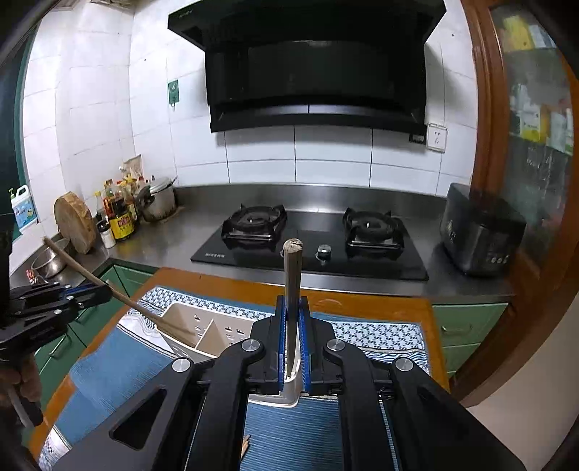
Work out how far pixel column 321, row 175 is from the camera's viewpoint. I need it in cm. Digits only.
93.6
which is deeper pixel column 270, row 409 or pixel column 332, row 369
pixel column 270, row 409
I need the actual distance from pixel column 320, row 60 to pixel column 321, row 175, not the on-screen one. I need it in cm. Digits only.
50.2
